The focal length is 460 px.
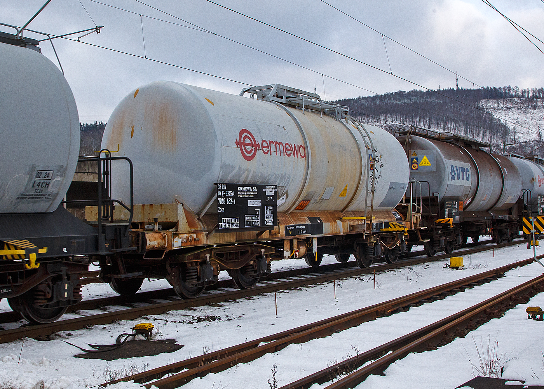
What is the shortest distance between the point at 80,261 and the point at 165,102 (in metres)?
3.18

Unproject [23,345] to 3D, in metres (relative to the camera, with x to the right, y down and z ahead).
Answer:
(-3.23, 1.96, 5.92)

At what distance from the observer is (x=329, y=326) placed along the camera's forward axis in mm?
6539

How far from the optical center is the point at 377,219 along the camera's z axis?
12828mm

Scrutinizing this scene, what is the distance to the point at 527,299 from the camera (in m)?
8.67

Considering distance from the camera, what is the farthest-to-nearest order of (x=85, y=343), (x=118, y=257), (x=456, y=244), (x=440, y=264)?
1. (x=456, y=244)
2. (x=440, y=264)
3. (x=118, y=257)
4. (x=85, y=343)

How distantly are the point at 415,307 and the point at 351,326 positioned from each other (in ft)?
5.97

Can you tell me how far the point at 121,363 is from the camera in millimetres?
5227

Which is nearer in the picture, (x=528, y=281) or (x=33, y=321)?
(x=33, y=321)

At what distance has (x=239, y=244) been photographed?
371 inches

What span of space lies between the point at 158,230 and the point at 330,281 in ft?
17.4

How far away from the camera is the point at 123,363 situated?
5.21 meters

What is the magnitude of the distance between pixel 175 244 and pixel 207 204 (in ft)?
3.26

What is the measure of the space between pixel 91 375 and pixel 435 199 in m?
13.8

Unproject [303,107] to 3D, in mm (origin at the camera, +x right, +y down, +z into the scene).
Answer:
(774, -2112, 11133)

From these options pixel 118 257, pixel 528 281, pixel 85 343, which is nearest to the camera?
pixel 85 343

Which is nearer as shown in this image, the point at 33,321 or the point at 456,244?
the point at 33,321

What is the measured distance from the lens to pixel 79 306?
8.07 meters

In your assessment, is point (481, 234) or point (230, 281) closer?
point (230, 281)

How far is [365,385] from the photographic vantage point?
4461 mm

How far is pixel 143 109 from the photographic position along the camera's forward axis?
844 centimetres

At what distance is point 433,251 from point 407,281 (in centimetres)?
612

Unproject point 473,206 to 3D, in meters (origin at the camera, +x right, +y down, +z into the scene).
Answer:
(8.21, 0.50, 18.56)
